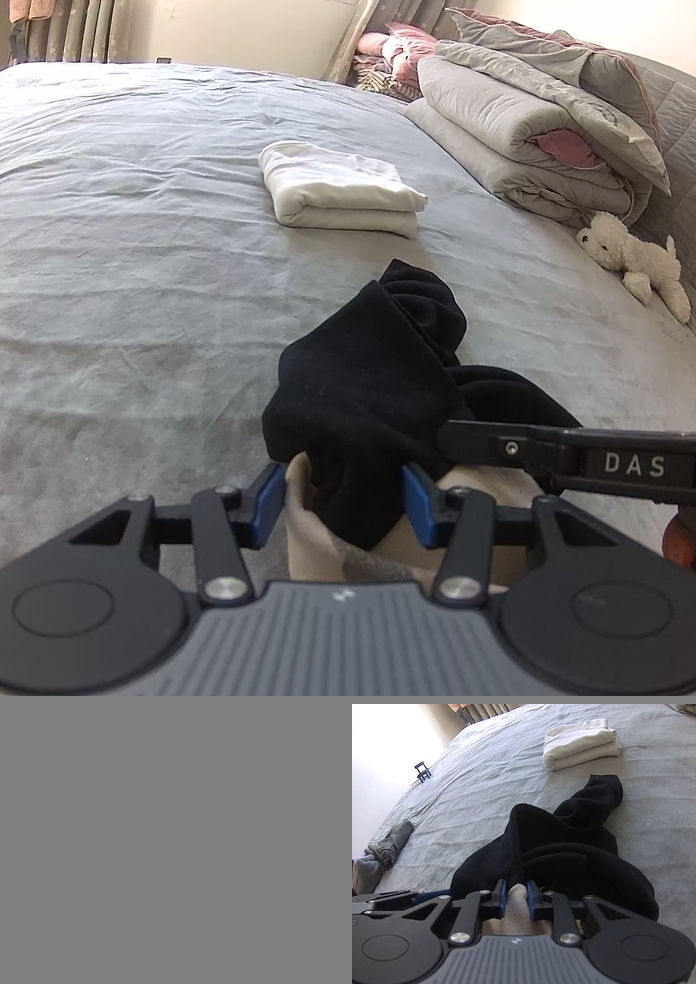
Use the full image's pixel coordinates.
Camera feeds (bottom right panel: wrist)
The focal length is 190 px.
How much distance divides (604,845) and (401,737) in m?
2.195

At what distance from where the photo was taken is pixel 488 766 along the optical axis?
0.584m

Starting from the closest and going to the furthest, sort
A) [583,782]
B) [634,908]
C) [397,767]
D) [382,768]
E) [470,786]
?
[634,908]
[583,782]
[470,786]
[382,768]
[397,767]

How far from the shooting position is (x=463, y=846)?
366 millimetres

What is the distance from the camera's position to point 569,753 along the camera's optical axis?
0.358 m

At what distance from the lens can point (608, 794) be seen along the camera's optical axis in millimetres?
232

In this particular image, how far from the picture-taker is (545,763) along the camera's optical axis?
0.389 meters

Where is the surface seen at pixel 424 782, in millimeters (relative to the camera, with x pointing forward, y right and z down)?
(946, -588, -364)

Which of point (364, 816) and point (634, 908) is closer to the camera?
point (634, 908)

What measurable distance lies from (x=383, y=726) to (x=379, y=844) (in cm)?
167.8

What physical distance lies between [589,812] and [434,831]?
0.410 meters

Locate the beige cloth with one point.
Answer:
[517,911]

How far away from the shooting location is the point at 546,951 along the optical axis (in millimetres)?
51

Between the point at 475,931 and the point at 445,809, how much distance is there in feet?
1.725

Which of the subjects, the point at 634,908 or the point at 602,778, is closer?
the point at 634,908

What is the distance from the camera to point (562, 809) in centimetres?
24.4

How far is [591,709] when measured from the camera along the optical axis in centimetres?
57.3

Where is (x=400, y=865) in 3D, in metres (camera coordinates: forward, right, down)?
(0.449, -0.353, 0.065)
